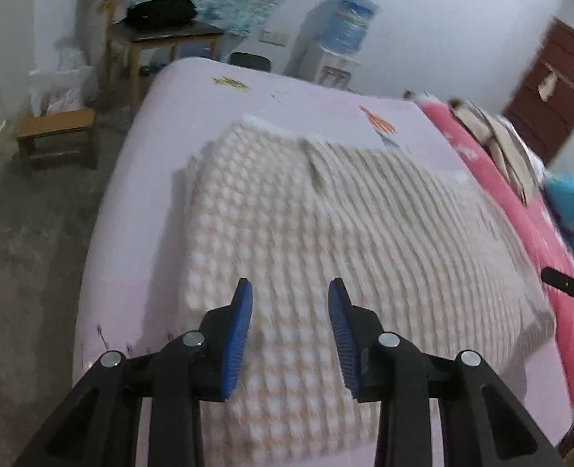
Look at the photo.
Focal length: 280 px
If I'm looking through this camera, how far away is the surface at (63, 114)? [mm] 620 mm
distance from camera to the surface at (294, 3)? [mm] 1162 mm
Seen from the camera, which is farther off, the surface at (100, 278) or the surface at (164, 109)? the surface at (164, 109)
